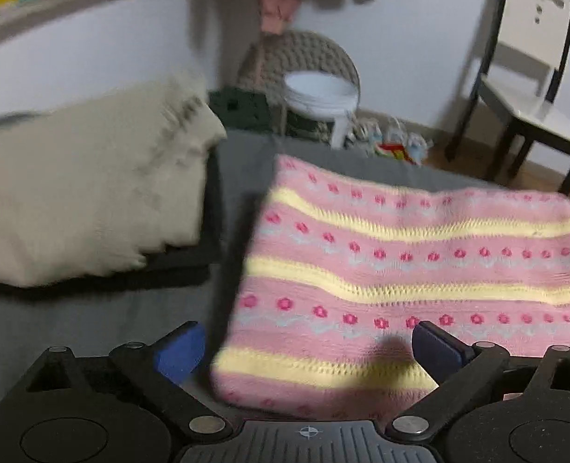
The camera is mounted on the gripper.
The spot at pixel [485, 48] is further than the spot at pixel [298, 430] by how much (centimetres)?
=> 93.6 centimeters
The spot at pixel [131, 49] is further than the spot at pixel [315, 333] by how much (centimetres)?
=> 55.0 centimeters
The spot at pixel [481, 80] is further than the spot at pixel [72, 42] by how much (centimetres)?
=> 47.8 centimeters
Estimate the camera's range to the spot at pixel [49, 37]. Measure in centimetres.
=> 43.4 centimeters
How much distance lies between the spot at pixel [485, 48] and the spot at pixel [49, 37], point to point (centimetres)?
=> 132.9 centimeters
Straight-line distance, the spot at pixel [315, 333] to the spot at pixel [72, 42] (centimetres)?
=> 68.5 centimeters
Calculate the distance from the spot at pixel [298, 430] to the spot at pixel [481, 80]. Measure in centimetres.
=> 126.6 centimeters
